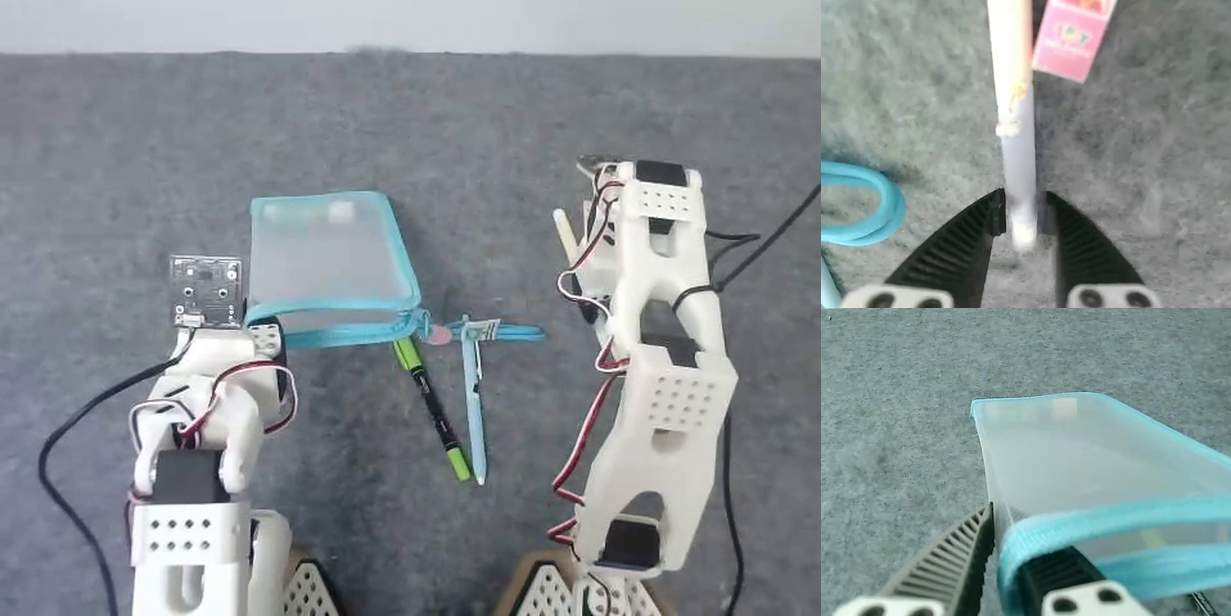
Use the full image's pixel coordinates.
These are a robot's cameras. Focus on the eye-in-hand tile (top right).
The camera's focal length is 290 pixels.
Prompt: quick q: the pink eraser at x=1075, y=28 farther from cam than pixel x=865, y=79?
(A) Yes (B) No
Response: B

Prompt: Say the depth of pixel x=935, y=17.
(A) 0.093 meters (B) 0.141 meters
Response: A

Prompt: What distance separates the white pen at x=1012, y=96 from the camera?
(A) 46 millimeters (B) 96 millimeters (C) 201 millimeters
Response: B

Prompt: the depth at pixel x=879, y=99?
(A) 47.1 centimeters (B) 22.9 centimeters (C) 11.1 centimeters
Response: C

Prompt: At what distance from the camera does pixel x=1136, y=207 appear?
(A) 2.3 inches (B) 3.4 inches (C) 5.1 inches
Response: C

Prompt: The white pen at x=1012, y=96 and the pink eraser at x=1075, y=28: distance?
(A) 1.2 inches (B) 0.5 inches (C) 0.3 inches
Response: A

